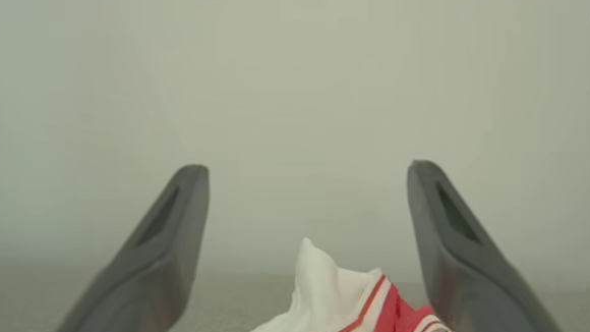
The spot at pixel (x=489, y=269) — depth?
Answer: 79 millimeters
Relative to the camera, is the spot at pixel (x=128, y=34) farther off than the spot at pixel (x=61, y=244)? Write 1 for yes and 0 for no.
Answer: 0
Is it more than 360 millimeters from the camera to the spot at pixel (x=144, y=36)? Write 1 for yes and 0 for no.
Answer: 1
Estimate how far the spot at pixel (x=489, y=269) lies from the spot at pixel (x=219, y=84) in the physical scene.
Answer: 453 millimeters
